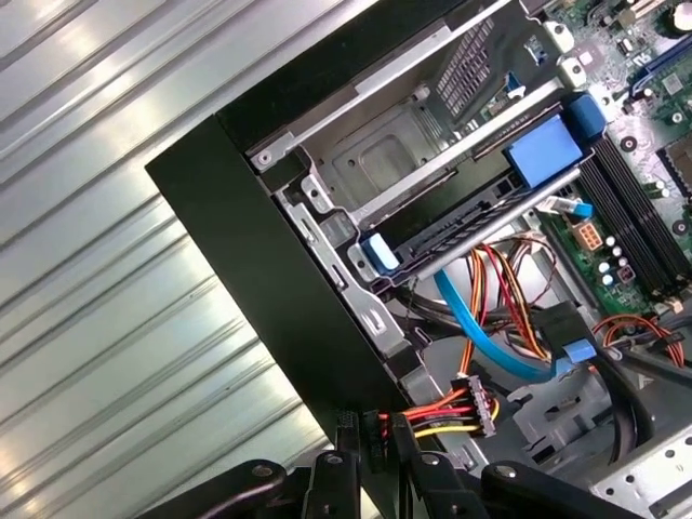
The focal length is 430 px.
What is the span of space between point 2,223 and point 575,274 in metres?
0.466

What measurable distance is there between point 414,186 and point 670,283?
0.260 m

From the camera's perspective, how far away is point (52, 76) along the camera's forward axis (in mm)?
341

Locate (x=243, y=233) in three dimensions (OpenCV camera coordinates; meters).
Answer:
(-0.041, -0.013, 0.170)

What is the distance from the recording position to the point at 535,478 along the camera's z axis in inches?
3.96

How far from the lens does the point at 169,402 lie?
0.354 meters

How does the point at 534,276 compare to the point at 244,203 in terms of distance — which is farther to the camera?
the point at 534,276

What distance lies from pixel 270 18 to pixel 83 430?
1.221 ft

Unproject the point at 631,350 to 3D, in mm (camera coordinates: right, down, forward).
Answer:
(206, 61, 304)

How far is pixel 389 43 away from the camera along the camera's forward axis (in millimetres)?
166

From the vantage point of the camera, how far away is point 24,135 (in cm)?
34.4

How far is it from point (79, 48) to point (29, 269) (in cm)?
18.5

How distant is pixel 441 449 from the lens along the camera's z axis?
175 millimetres

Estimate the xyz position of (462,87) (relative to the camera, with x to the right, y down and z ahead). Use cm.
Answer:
(7.6, -11.6, 27.7)

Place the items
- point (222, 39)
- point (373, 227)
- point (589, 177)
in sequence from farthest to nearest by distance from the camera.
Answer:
point (222, 39) > point (589, 177) > point (373, 227)

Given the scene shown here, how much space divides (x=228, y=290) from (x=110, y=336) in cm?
23.8

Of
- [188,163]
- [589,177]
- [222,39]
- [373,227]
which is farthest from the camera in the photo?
[222,39]

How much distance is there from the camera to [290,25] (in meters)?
0.340

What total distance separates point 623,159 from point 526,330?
0.520 ft

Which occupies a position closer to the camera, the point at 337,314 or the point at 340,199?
the point at 337,314

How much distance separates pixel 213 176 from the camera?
16.9 centimetres

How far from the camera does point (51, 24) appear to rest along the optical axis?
0.338 meters
